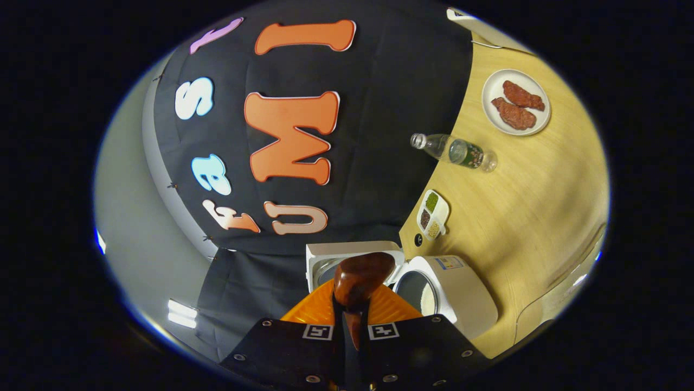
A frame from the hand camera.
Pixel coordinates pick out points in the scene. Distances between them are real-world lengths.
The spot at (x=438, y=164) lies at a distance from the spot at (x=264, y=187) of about 68.3 centimetres.
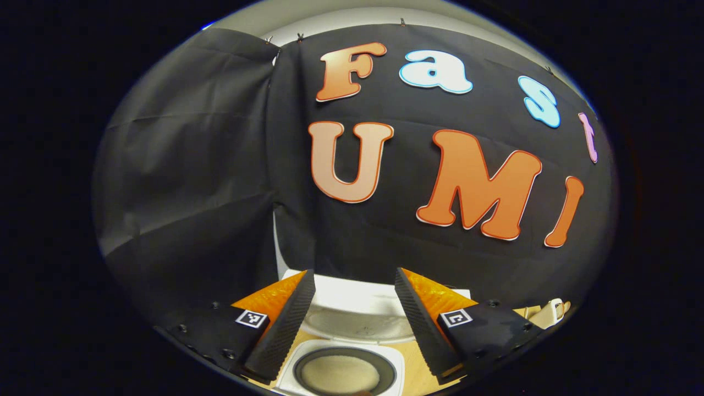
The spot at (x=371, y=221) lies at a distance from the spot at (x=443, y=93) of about 52.6 centimetres.
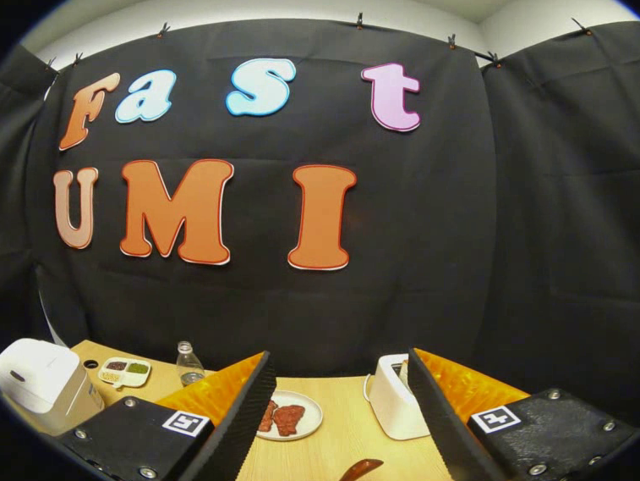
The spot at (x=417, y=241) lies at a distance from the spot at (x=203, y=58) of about 93.6 centimetres.
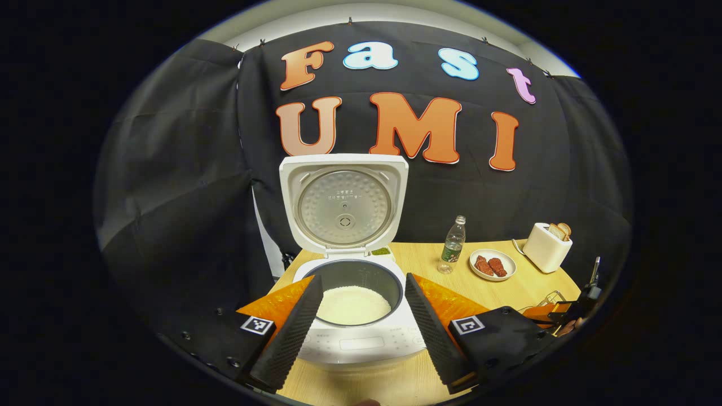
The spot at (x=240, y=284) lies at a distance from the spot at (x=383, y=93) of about 122.4 centimetres.
